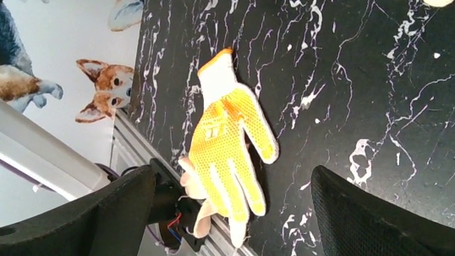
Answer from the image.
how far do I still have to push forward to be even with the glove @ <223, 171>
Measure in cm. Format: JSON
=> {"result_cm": 15.5}
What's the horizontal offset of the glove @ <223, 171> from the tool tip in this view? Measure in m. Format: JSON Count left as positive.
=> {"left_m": 0.017}
